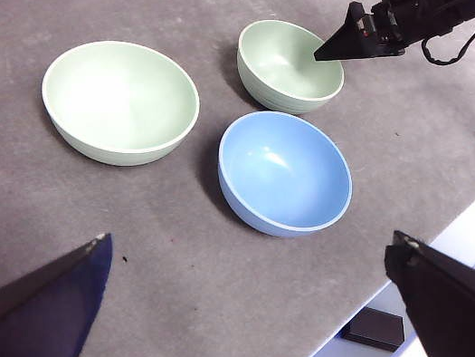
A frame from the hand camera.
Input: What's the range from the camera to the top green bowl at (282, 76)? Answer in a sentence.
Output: It's 21.9 inches away.
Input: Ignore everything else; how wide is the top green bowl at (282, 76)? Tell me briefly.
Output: Around 5.3 inches across.
